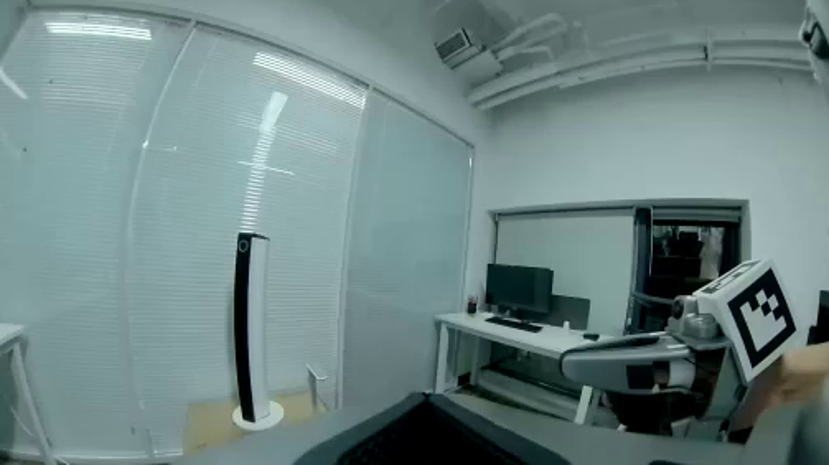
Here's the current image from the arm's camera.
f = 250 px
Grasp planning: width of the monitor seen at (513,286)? Approx. 0.36 m.
